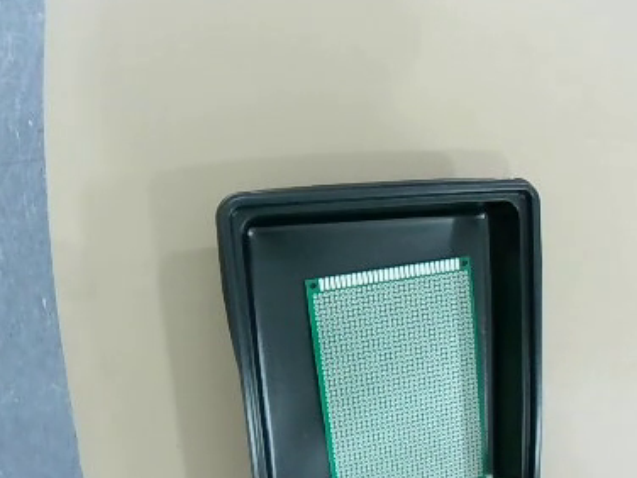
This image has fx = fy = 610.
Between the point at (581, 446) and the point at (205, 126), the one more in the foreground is the point at (205, 126).
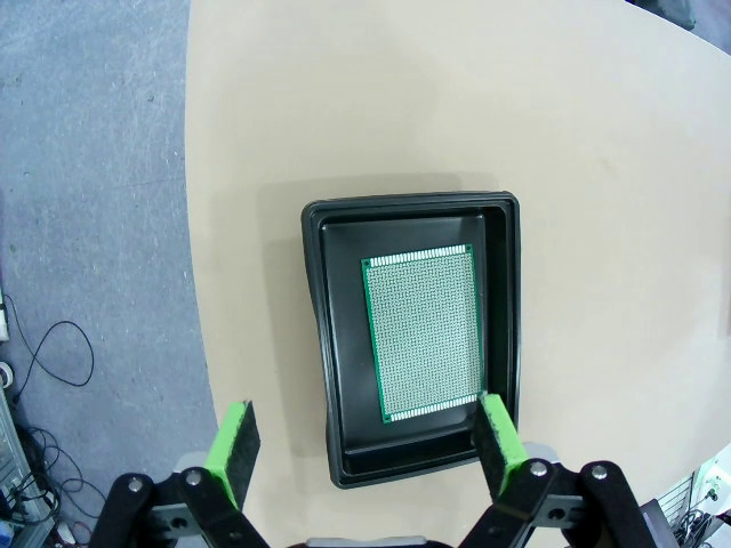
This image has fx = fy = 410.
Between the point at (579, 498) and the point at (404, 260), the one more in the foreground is the point at (579, 498).
